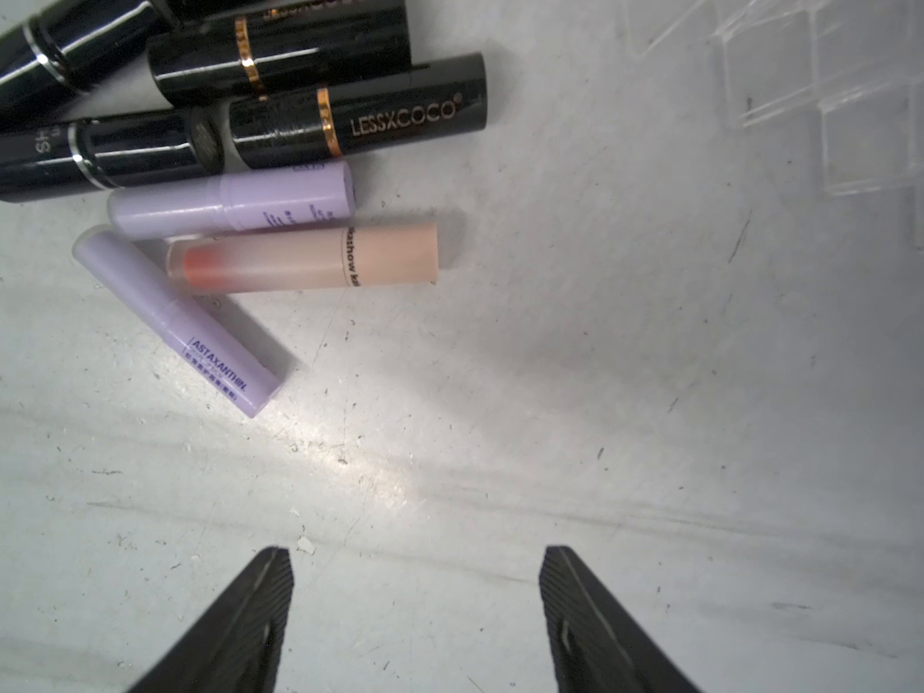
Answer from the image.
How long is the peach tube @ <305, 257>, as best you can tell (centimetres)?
9.5
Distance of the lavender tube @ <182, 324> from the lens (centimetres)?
13.8
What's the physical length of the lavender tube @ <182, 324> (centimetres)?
8.4
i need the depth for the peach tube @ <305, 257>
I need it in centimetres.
13.2
